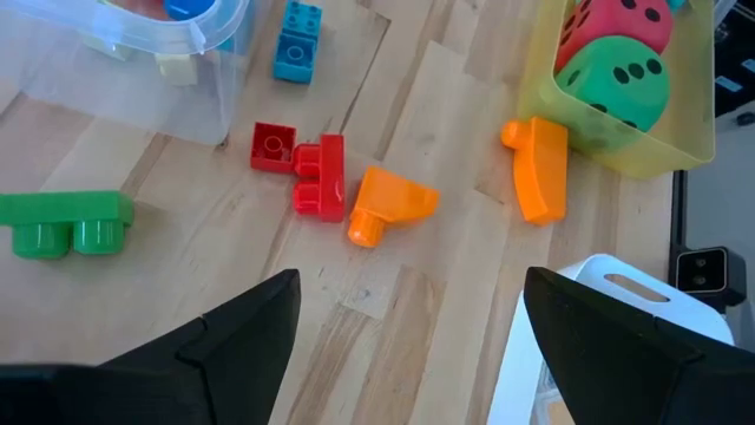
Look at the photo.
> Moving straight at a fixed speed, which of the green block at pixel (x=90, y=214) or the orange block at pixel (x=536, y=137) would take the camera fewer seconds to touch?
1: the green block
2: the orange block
1
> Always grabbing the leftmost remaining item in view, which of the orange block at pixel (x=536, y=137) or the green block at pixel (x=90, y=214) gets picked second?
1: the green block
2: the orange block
2
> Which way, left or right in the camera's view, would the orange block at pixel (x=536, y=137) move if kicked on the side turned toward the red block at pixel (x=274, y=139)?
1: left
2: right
2
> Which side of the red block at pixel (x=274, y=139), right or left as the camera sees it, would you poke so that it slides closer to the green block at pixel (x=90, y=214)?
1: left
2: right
2
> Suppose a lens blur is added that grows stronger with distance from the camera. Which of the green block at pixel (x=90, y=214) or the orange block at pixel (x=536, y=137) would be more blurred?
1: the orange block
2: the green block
1
